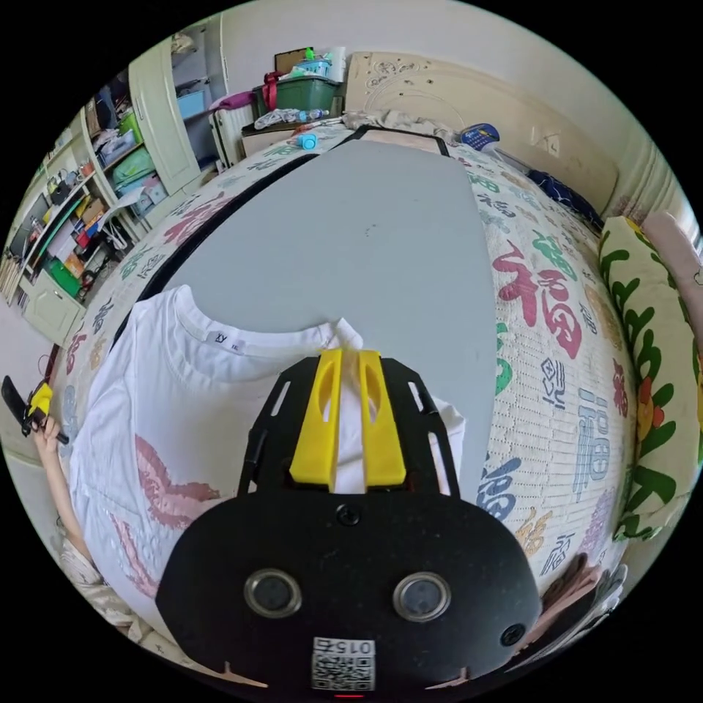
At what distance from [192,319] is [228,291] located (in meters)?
0.078

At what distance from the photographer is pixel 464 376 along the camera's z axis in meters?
0.263

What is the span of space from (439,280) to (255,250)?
1.141 ft

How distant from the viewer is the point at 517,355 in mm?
280

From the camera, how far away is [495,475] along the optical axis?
21.4 centimetres

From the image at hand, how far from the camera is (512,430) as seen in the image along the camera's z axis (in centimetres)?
23.6

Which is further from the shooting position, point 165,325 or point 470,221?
point 470,221

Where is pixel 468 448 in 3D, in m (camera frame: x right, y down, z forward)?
(0.154, 0.117, 0.227)

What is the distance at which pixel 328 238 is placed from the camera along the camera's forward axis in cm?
36.2

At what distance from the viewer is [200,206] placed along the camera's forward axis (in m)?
0.482

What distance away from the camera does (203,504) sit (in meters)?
0.185

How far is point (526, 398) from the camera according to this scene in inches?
9.97

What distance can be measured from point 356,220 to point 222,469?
0.501m

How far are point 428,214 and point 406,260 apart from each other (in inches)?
8.06

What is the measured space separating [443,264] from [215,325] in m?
0.409

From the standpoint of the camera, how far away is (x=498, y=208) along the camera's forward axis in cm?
48.9

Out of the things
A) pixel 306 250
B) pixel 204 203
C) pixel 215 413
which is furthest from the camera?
pixel 204 203

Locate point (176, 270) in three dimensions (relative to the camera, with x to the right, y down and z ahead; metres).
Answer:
(-0.381, -0.193, 0.342)

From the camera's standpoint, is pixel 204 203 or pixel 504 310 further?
pixel 204 203

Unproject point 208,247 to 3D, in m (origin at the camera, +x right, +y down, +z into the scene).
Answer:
(-0.315, -0.247, 0.364)

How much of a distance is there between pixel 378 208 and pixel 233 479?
58.0 cm

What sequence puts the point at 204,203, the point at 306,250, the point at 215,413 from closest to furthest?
1. the point at 215,413
2. the point at 306,250
3. the point at 204,203

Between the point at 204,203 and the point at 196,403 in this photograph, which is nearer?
the point at 196,403
